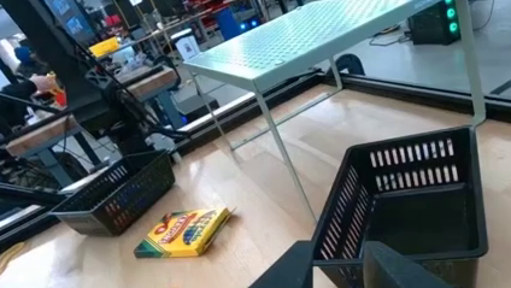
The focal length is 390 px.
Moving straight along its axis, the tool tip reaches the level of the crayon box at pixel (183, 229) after 12.2 inches.
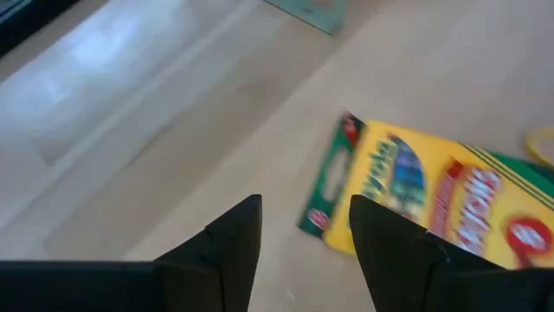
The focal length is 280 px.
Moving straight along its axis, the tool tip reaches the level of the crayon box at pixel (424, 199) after 0.9 inches.
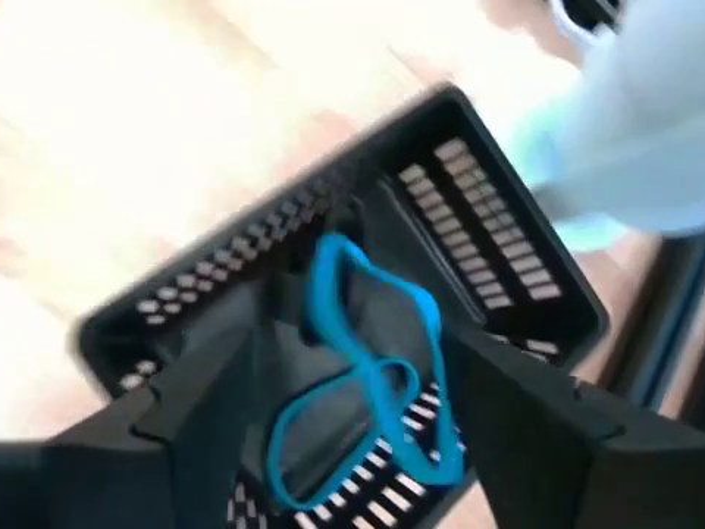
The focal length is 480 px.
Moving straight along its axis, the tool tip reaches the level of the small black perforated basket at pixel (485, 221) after 3.7 inches.
